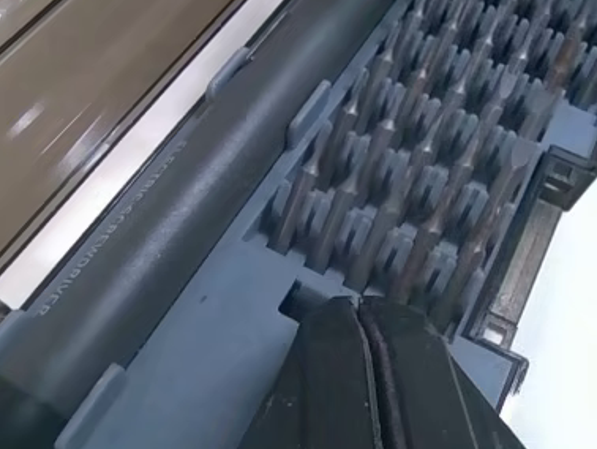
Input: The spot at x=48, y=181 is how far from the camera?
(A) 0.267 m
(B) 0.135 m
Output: (B) 0.135 m
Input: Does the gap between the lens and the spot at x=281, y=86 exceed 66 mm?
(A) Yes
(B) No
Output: (A) Yes
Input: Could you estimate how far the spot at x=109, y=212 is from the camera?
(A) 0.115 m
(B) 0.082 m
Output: (A) 0.115 m
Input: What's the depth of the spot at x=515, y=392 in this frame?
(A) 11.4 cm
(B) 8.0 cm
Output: (A) 11.4 cm
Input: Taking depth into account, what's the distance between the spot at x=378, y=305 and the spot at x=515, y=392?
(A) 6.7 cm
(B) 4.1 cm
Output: (B) 4.1 cm
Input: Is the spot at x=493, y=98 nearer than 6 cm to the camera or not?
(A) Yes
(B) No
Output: (B) No
